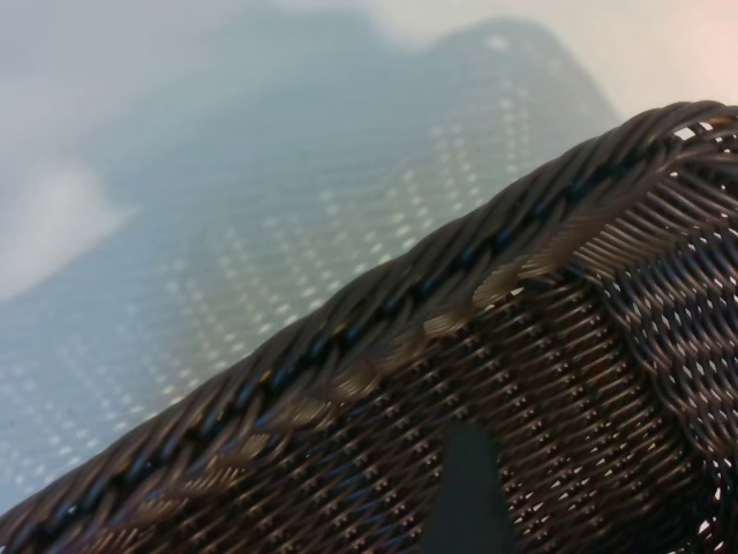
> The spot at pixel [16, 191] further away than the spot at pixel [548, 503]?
No.
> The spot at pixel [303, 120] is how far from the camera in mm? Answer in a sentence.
The spot at pixel [303, 120] appears at a camera distance of 238 mm.
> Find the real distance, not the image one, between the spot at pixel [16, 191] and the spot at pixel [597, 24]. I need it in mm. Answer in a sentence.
The actual distance between the spot at pixel [16, 191] and the spot at pixel [597, 24] is close to 241 mm.
